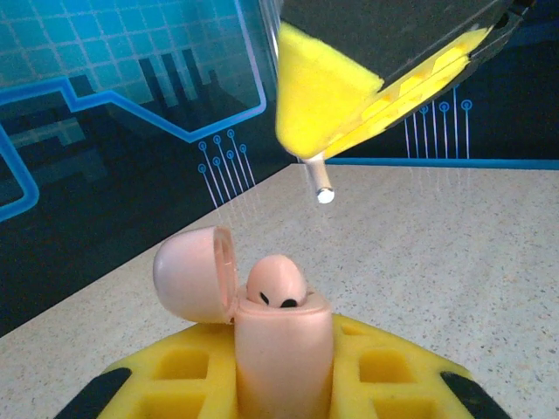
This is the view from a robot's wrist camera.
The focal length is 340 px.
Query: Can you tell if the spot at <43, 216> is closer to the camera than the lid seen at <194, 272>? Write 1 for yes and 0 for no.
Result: 0
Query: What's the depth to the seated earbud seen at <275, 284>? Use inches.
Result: Approximately 2.6 inches.
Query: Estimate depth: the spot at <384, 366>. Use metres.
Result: 0.067 metres.
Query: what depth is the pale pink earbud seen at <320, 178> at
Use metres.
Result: Roughly 0.117 metres.
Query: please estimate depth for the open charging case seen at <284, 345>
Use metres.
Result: It's 0.060 metres away.
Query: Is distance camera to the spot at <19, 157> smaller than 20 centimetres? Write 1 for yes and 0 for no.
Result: 0
